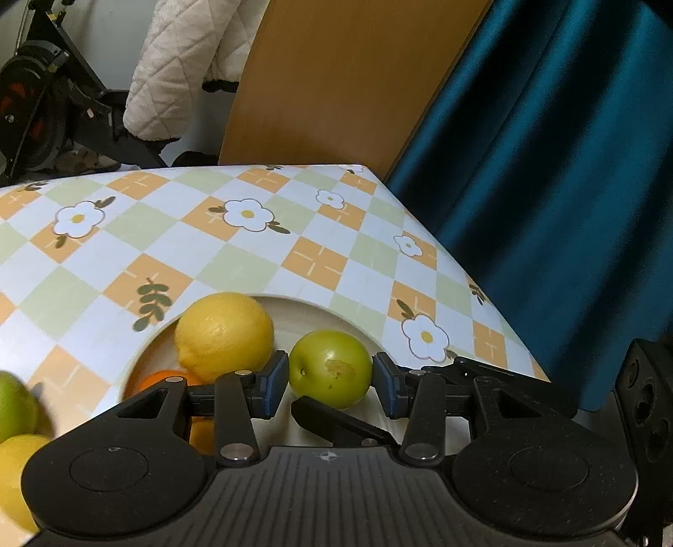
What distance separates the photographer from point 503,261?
469mm

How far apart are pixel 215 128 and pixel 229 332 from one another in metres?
0.964

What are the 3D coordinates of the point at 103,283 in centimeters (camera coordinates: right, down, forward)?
(-17.8, -0.1, 20.2)

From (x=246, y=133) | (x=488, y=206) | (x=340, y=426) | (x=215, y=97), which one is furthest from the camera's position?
(x=215, y=97)

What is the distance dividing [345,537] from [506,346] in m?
0.373

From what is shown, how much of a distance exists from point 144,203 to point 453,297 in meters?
0.364

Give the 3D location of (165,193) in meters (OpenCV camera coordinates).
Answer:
(-0.176, -0.098, 0.295)

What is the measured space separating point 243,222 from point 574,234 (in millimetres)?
467

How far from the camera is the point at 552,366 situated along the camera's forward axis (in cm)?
40.6

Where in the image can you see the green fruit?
(331, 369)

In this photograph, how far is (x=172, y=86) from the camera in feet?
1.591

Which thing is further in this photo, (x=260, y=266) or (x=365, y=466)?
(x=260, y=266)

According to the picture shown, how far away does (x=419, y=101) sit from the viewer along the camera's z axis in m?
0.454

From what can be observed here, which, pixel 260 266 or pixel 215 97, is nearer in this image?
pixel 260 266

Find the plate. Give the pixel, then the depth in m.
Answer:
(320, 314), 0.234 m

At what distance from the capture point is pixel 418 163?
0.518 m

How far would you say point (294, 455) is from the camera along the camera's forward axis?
0.060 m

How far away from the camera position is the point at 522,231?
1.426 ft

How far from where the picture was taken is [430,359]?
0.280 m
